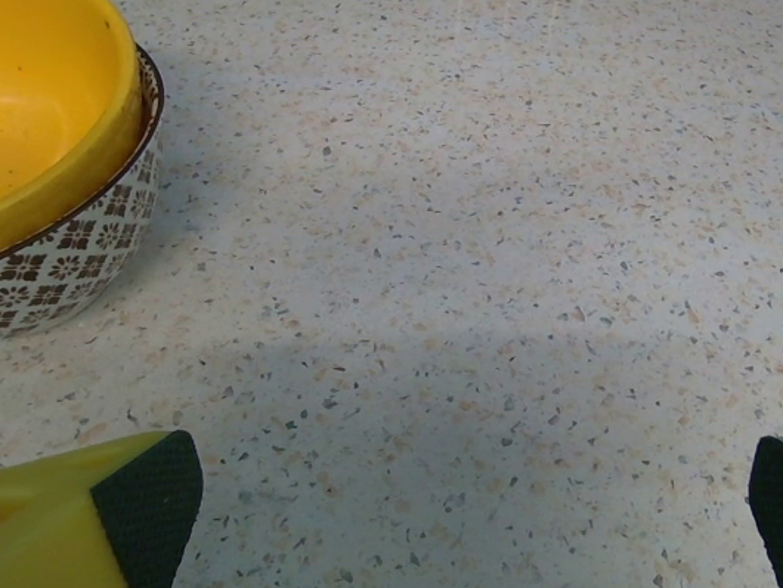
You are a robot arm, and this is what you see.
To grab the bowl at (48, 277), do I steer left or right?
left
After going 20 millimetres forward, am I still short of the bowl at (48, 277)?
yes
